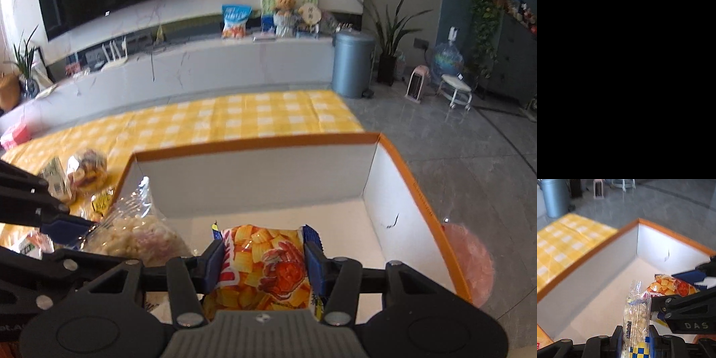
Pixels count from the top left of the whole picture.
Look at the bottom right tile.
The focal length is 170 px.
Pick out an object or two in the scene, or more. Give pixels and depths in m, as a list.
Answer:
- crisp packet [670, 286]: 0.198 m
- box [606, 296]: 0.343 m

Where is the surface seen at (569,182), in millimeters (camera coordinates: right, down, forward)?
(-618, -943, 1593)

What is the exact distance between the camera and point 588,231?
51.4 cm

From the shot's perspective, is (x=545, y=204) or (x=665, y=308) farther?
(x=545, y=204)

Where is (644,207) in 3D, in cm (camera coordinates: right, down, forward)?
(16.5, -60.3, 158.1)

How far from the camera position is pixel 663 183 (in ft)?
7.264

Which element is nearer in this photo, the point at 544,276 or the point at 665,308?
the point at 665,308

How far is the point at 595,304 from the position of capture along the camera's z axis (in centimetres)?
33.0

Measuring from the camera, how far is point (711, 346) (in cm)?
8.0

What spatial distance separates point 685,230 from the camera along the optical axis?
4.328ft

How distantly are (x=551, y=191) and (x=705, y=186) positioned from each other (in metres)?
2.423

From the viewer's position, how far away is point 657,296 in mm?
182

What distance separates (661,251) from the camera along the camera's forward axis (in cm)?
37.4

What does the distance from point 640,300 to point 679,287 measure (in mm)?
70

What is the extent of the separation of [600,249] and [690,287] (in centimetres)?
16.5

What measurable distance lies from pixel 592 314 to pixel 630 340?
20.0 cm

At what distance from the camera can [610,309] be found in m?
0.321

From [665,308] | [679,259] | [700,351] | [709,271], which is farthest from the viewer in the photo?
[679,259]
